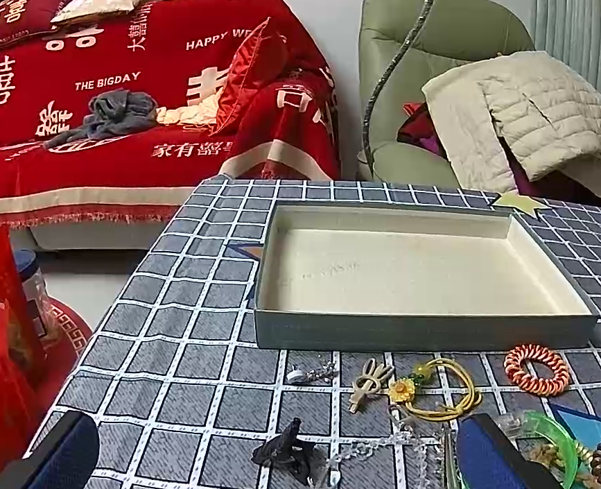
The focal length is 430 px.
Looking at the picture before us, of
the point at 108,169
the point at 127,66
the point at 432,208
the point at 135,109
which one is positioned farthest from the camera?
the point at 127,66

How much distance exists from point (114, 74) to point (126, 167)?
2.309ft

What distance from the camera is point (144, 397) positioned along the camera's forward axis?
266mm

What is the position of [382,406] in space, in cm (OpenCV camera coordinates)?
(5.6, 10.6, 26.7)

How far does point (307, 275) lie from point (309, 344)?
103 millimetres

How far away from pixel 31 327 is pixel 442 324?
0.558 m

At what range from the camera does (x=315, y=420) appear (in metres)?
0.255

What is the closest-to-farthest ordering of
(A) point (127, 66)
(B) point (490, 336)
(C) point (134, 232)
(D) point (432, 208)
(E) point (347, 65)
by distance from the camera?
(B) point (490, 336)
(D) point (432, 208)
(C) point (134, 232)
(A) point (127, 66)
(E) point (347, 65)

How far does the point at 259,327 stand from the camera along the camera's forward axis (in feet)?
1.006

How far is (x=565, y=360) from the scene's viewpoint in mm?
300

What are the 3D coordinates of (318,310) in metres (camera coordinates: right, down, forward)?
(0.015, 0.055, 0.357)

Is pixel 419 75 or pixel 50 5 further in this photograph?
pixel 50 5

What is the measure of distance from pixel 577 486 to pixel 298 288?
0.920ft

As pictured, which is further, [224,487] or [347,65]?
[347,65]

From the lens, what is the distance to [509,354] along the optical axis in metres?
0.298

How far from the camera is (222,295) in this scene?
379 millimetres

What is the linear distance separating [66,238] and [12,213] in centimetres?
22.0

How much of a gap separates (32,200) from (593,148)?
1.543 m

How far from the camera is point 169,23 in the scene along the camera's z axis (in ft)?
5.150

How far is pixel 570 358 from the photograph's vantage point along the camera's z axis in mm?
304

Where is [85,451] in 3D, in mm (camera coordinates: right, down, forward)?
(-53, 50, 86)

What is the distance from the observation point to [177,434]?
24.0cm
